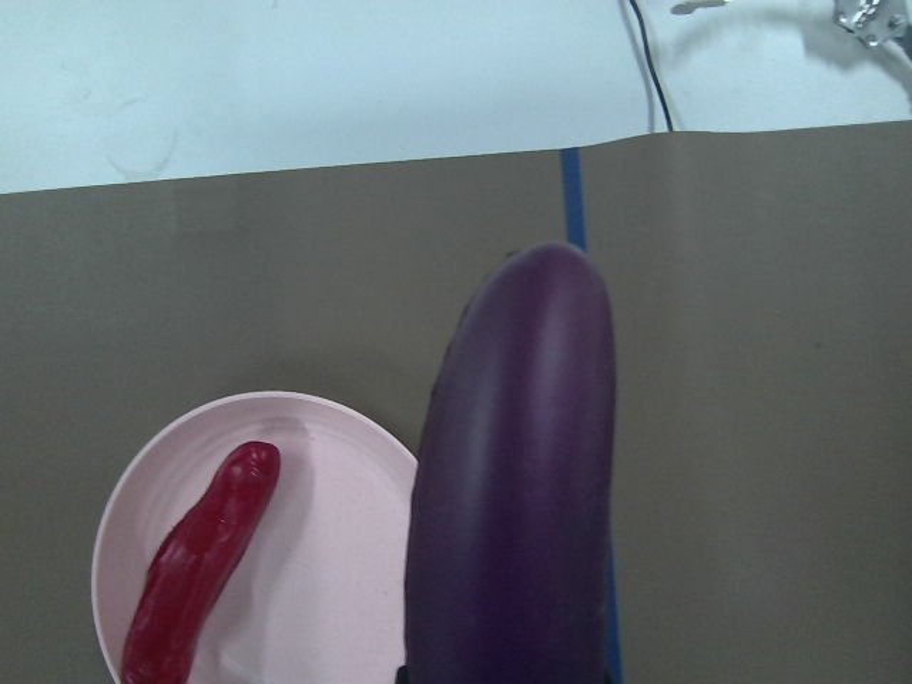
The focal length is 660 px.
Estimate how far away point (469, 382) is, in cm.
13.0
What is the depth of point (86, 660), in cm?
37.9
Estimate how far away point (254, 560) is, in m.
0.36
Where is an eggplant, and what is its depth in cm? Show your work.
Location: (520, 485)
Edges: (417, 461), (612, 468)
Apparent size = √((612 − 417)² + (468 − 461)²) = 195 px
Actual size ≈ 3.9 cm
Depth = focal length × actual size ÷ apparent size = 660 × 3.9 ÷ 195 = 13.2 cm
